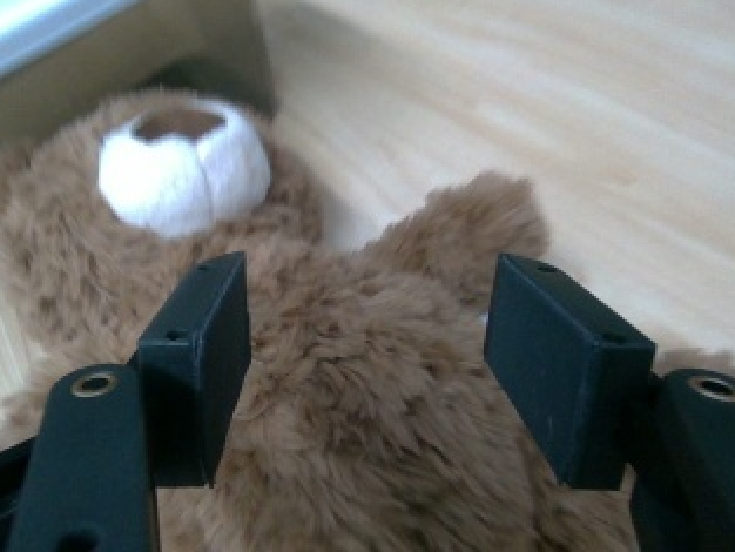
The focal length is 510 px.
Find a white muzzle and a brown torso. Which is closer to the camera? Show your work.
White muzzle: pixel (186, 167), depth ≈ 19.3 cm
Brown torso: pixel (374, 388), depth ≈ 16.2 cm
Compare the depths: 16.2 < 19.3
Closer to the camera: brown torso
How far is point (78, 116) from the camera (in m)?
0.24
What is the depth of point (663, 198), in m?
0.25
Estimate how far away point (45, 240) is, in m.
0.19
